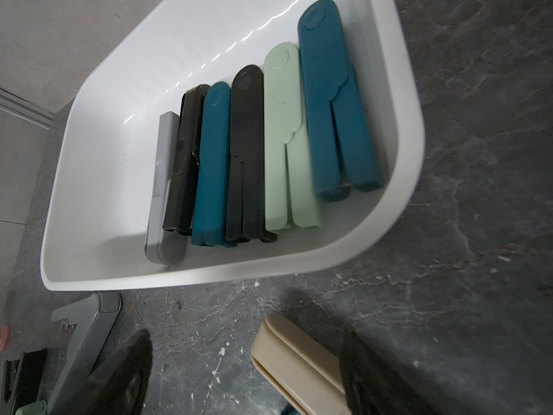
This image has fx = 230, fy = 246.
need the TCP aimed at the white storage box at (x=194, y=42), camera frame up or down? Move up in the image.
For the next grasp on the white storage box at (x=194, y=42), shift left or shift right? My answer: left.
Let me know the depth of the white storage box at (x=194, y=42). 24.8 cm or so.
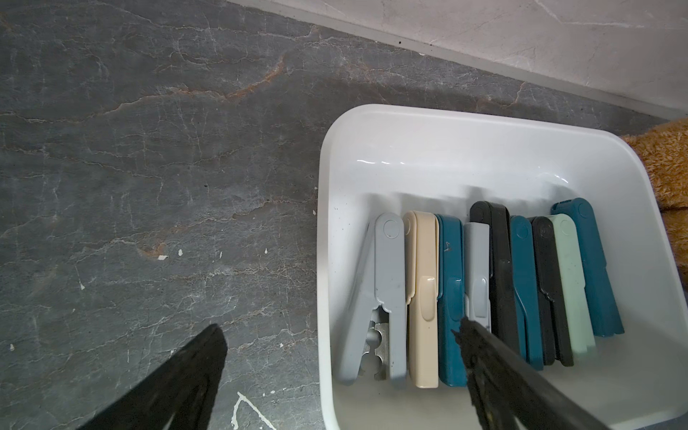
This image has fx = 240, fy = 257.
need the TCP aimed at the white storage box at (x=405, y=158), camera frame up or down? Move up in the image.
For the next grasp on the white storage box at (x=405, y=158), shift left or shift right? My answer: right.
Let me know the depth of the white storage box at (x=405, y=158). 26.8 cm or so.
